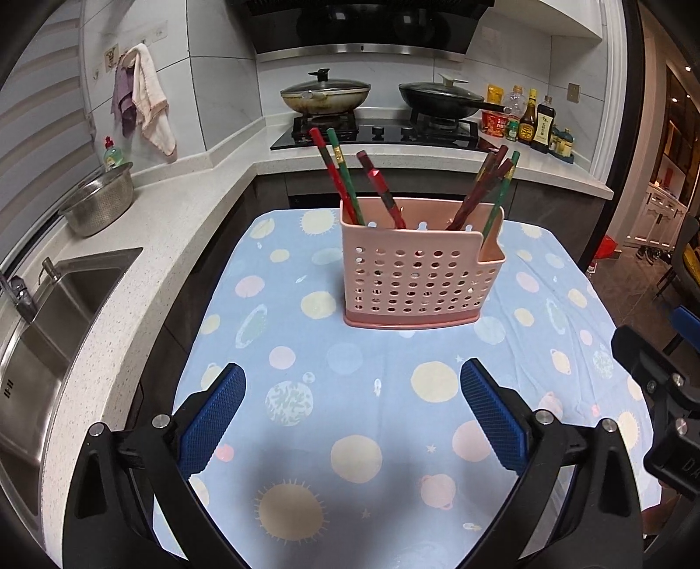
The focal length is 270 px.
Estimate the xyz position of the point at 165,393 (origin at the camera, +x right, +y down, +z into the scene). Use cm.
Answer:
(-26.7, 15.8, 29.7)

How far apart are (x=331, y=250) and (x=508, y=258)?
12.37 inches

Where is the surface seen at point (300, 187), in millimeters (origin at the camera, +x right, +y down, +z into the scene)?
(-141, -274, 722)

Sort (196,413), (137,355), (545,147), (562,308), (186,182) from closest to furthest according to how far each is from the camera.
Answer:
(196,413)
(137,355)
(562,308)
(186,182)
(545,147)

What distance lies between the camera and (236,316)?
0.342 metres

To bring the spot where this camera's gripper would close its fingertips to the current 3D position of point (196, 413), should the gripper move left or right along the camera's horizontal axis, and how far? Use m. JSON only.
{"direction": "left", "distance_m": 0.051}

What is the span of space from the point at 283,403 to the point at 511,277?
0.387m

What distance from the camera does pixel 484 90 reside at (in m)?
0.916

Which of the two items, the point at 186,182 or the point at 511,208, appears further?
the point at 511,208

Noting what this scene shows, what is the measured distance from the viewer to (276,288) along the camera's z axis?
0.380 meters

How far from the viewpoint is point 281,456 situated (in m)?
0.218

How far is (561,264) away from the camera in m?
0.418

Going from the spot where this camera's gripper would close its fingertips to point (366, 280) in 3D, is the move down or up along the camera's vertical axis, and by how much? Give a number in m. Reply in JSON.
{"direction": "up", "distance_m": 0.039}

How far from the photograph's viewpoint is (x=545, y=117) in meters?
0.733

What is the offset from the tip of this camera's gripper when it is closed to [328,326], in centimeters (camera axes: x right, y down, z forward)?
(-2.7, 1.8, 20.2)

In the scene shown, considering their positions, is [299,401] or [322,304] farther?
[322,304]

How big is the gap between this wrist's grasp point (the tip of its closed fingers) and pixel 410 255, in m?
0.148

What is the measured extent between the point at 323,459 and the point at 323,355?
120mm

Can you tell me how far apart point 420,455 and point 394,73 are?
51.12 inches

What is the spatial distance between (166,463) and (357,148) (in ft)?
2.530

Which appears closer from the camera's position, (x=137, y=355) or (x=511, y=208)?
(x=137, y=355)

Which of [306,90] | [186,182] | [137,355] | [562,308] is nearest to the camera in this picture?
[137,355]

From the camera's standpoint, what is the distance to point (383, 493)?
193mm

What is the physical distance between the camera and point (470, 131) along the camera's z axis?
0.795 m

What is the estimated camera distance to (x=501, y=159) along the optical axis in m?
0.227

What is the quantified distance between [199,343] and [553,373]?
466 mm

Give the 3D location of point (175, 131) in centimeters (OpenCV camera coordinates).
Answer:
(-50.2, -43.7, 55.9)
